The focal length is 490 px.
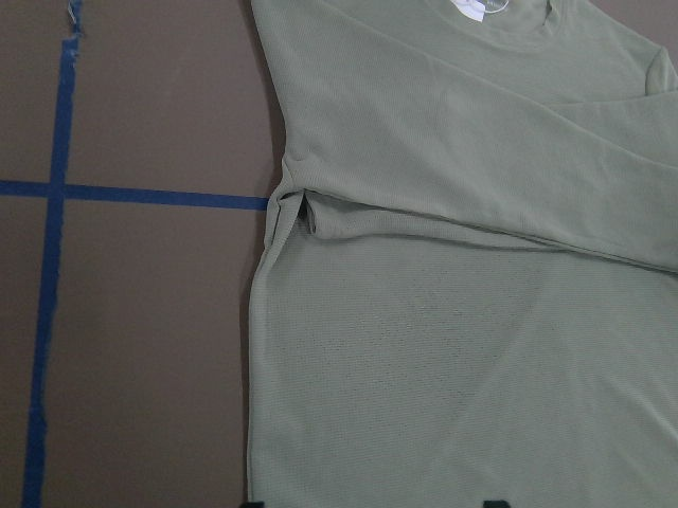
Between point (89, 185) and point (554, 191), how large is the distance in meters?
0.405

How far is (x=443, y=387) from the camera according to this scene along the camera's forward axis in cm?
38.3

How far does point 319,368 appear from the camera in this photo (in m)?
0.350

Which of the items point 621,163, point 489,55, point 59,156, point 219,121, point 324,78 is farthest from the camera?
point 621,163

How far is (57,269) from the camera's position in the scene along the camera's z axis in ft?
1.004

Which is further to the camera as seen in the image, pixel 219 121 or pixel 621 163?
pixel 621 163

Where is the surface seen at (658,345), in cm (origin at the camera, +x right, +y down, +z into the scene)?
(31.2, 8.7, 48.1)

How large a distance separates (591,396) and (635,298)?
11.9 cm

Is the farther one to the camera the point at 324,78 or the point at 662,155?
the point at 662,155

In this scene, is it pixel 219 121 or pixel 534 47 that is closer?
pixel 219 121

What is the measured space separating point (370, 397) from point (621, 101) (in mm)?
451

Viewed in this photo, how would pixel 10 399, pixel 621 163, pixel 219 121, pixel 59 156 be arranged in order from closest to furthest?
pixel 10 399, pixel 59 156, pixel 219 121, pixel 621 163

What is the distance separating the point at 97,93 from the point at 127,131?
0.033 meters

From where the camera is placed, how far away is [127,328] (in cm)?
31.2

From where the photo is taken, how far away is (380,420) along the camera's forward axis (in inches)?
14.06

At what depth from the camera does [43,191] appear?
31.5 cm

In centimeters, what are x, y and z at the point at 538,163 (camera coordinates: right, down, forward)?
(19.4, -9.1, 48.0)

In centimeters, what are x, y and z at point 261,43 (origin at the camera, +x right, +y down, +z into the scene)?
(-6.4, -17.4, 40.1)

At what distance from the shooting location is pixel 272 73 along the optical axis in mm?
397

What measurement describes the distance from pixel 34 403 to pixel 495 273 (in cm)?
35.2

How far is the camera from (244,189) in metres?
0.365

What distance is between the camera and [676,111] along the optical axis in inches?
23.18

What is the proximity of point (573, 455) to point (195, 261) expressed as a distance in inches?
13.57
